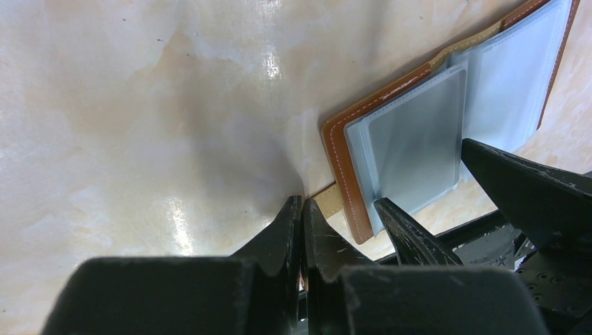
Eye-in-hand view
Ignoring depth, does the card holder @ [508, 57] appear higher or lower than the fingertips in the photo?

In the photo, the card holder @ [508, 57] appears higher than the fingertips.

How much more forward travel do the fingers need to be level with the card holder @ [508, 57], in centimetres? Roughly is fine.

The along-axis distance from the fingertips to the card holder @ [508, 57] works out to 6 centimetres.

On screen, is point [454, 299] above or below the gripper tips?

In the picture, point [454, 299] is below the gripper tips.

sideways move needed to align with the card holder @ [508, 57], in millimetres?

For the fingers to line up with the card holder @ [508, 57], the hand should shift 105 millimetres right.

